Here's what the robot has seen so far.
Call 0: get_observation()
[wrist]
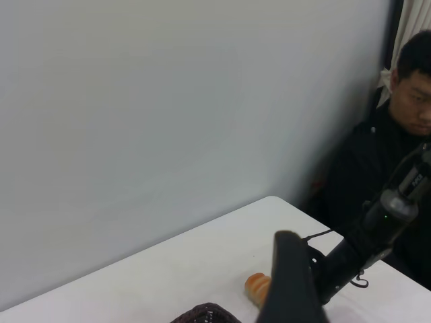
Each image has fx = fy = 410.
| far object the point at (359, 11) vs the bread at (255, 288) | point at (359, 11) |
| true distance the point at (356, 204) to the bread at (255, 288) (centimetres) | 41.8 |
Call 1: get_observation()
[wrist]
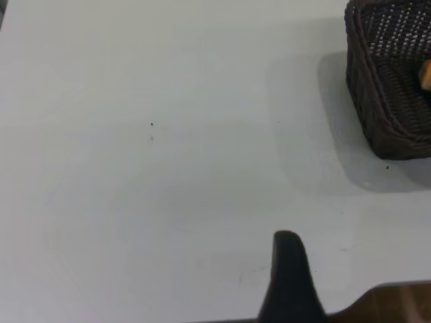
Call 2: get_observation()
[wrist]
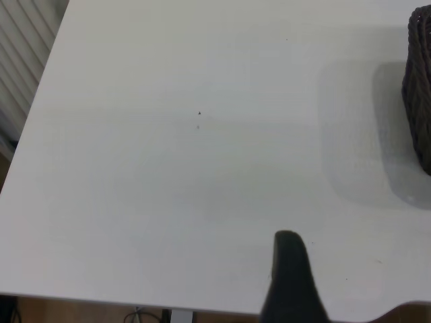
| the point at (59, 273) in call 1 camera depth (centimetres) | 41.9 |
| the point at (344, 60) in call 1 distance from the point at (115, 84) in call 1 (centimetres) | 29.9 |
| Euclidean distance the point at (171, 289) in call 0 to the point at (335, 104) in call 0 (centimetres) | 65.5 |
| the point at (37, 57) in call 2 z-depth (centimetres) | 75.6 |
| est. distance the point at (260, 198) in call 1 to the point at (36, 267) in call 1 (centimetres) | 24.2 |
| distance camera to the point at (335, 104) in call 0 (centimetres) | 112.5 |
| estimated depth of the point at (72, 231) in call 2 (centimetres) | 44.4 |
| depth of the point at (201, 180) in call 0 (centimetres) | 91.8 |
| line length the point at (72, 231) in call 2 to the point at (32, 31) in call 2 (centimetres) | 44.2 |
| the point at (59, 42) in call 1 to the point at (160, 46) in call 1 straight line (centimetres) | 13.7 |
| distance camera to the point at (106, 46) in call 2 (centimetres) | 56.6 |
